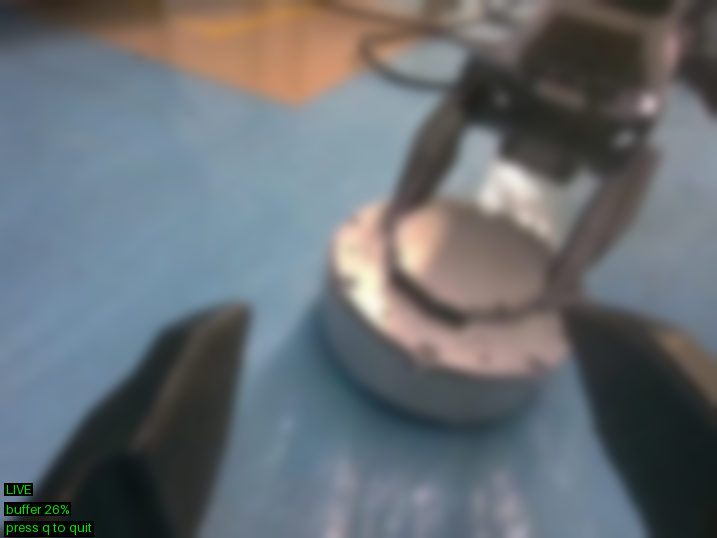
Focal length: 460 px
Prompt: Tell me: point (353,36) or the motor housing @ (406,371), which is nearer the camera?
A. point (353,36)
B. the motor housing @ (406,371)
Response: B

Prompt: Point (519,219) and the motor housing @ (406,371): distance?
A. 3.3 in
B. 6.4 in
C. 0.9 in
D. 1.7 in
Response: B

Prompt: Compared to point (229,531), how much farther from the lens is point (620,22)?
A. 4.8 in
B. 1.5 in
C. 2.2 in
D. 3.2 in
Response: C

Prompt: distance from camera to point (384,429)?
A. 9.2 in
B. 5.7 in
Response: B

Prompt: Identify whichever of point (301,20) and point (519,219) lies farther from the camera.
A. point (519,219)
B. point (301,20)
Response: B

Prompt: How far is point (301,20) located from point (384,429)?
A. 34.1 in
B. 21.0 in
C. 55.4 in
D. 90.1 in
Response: B

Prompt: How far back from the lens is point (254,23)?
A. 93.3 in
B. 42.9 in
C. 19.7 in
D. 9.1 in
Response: C

